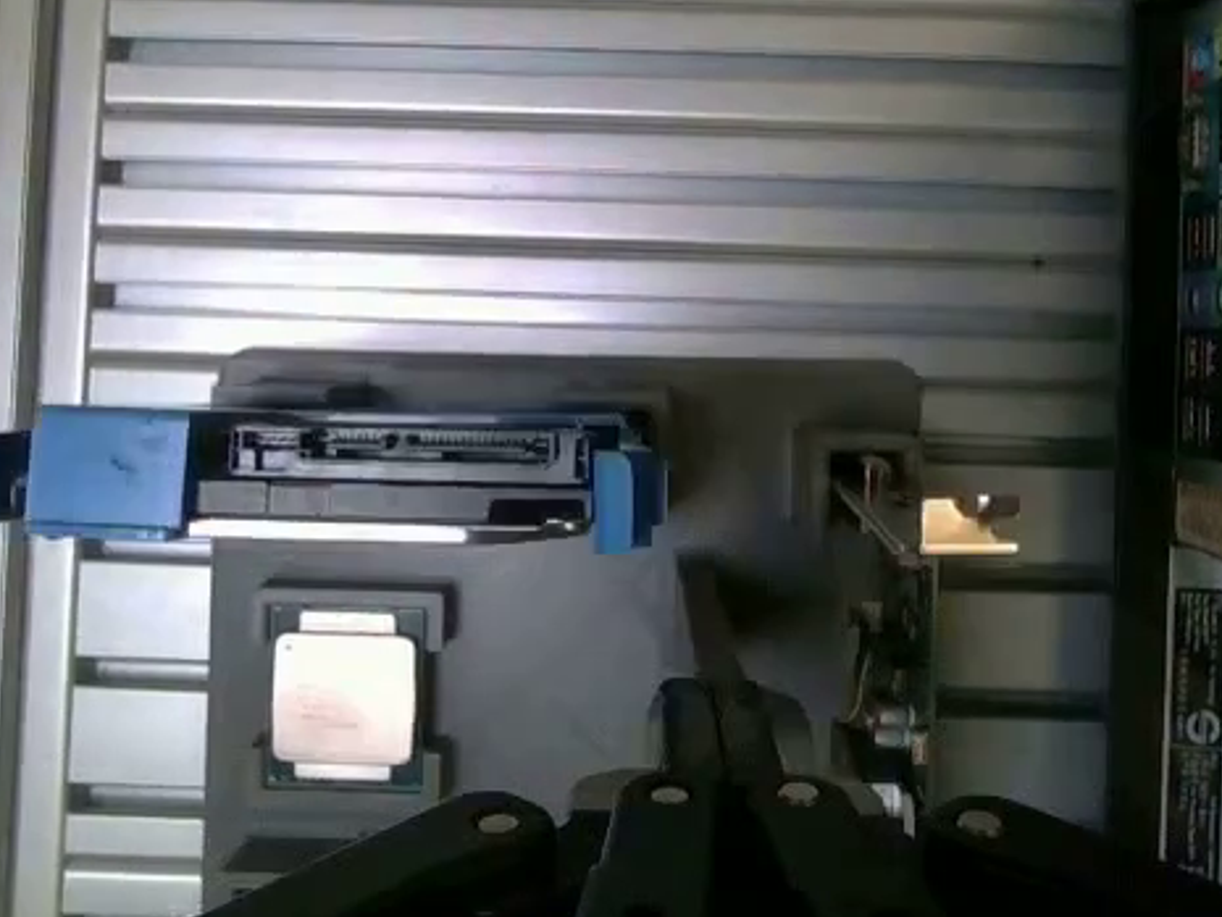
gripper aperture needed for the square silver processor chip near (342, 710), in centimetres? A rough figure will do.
4
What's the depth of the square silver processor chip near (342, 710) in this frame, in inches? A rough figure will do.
12
